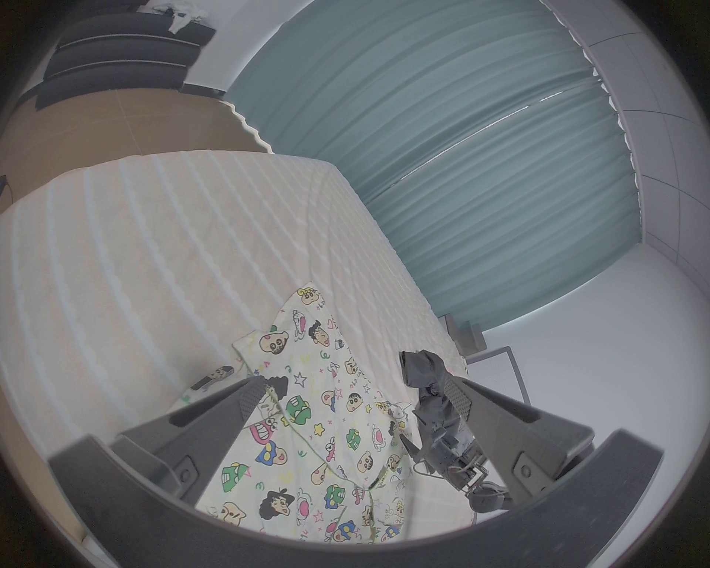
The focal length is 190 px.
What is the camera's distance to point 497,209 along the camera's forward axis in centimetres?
114.8

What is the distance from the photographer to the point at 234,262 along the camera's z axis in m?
0.322

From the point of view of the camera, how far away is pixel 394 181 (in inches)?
49.25

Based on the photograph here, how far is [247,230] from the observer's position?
0.377 metres

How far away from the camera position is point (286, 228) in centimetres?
48.4

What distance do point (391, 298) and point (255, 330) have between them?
0.642 metres

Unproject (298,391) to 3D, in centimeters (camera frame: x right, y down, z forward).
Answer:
(-9.7, 18.9, 29.8)

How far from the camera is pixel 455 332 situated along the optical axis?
1.705 metres

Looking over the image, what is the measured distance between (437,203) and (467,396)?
56.92 inches

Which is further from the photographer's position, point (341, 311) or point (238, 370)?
point (341, 311)

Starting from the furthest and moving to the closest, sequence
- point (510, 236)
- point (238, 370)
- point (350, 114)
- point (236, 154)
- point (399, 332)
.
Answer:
point (510, 236), point (350, 114), point (399, 332), point (236, 154), point (238, 370)

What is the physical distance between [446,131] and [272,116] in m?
1.321

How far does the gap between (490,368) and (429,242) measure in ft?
3.967

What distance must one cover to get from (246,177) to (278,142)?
122.5 cm

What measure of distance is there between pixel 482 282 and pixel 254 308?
1.738m

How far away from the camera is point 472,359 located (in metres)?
1.556

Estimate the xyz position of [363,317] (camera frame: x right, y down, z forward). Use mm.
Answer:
(29, 109, 590)

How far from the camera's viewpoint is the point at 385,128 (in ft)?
3.516

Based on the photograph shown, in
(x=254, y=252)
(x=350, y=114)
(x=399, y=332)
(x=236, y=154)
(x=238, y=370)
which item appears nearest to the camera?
(x=238, y=370)

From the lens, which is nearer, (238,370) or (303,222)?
(238,370)

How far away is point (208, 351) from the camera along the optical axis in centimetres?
22.3

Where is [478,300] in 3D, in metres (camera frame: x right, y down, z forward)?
(1.152, 0.163, 1.580)

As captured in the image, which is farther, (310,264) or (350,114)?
(350,114)
